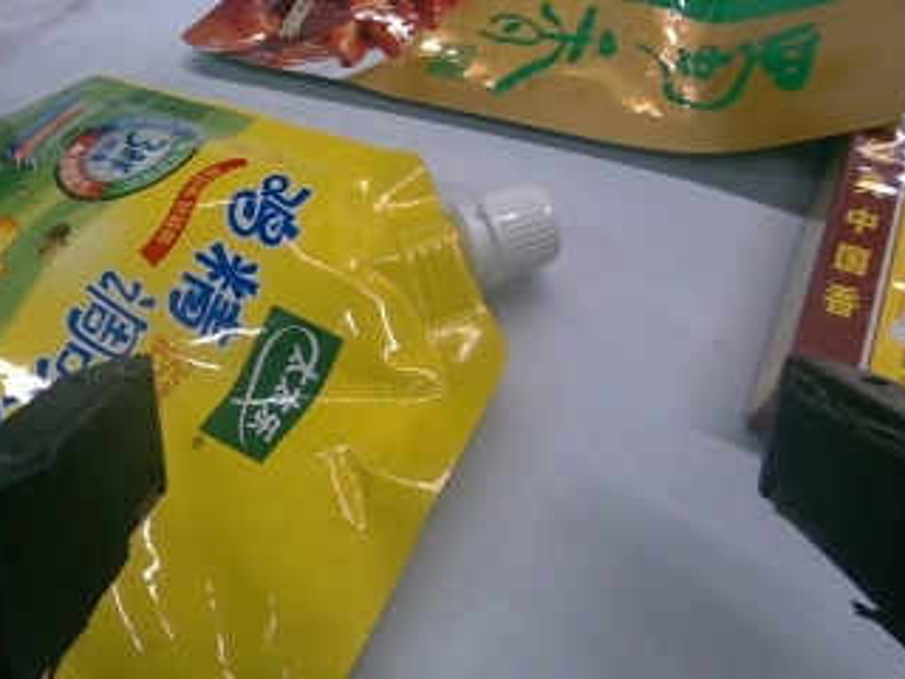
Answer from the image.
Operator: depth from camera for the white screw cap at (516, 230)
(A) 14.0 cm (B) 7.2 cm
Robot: A
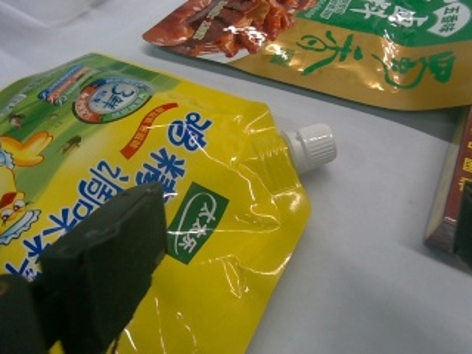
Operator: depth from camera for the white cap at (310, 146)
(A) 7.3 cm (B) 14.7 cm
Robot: B
